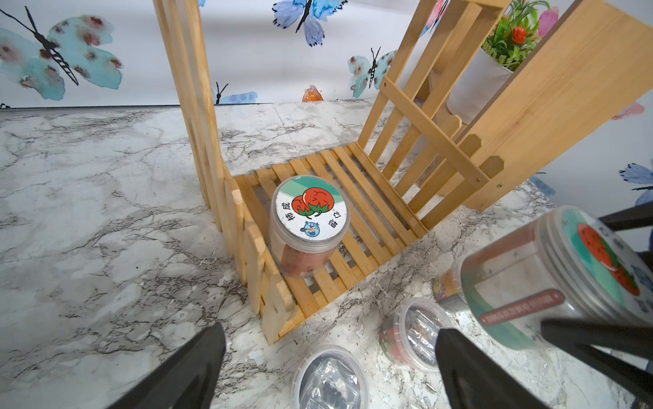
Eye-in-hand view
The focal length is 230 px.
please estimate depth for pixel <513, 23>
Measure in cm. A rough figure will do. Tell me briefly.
From the viewpoint of this photo, pixel <513, 23> is 39 cm away.
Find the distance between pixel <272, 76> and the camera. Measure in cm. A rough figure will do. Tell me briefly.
Pixel <272, 76> has a depth from the camera of 46 cm.
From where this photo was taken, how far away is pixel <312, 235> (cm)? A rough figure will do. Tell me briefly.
Relative to the camera, pixel <312, 235> sits at a depth of 22 cm.
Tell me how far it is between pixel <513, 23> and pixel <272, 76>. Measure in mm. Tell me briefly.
Measured point to point, pixel <513, 23> and pixel <272, 76> are 434 mm apart.
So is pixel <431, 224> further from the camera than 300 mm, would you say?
yes
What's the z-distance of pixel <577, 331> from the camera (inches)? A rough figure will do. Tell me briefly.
Measured from the camera, pixel <577, 331> is 5 in away.
